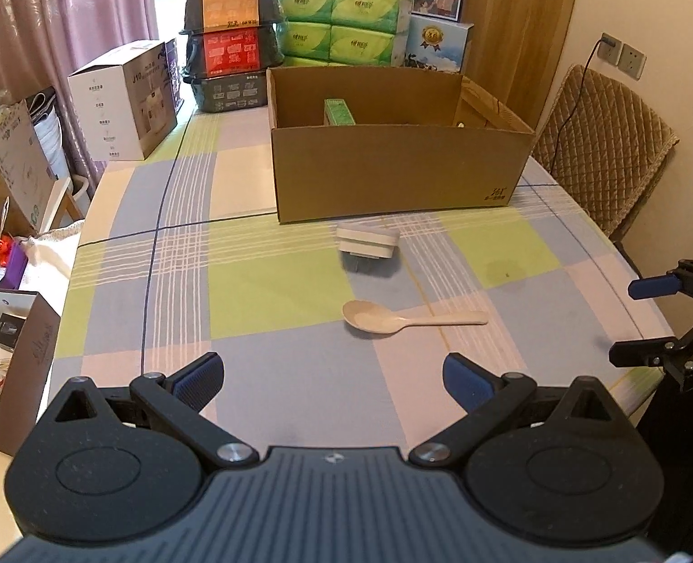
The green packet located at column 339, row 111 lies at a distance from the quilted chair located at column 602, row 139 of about 824 mm.
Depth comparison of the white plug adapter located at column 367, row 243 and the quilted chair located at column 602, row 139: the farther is the quilted chair.
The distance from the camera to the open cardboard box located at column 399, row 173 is 377 mm.
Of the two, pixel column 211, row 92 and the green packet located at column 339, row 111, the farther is pixel column 211, row 92.
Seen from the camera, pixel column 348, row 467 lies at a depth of 57 mm.
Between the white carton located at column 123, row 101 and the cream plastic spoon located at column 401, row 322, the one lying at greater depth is the white carton.
